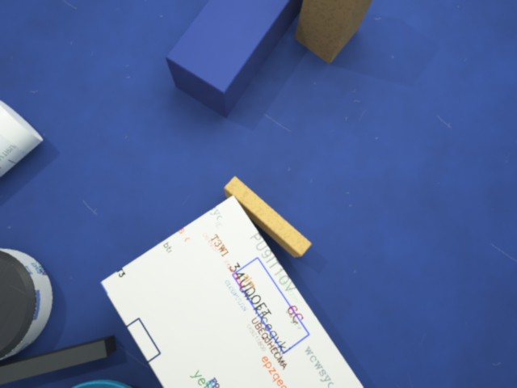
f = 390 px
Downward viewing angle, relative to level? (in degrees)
79°

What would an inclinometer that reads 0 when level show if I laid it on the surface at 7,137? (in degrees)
43°

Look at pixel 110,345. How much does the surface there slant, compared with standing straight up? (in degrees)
0°

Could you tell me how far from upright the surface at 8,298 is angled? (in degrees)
90°

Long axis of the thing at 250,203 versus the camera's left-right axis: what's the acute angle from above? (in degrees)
41°

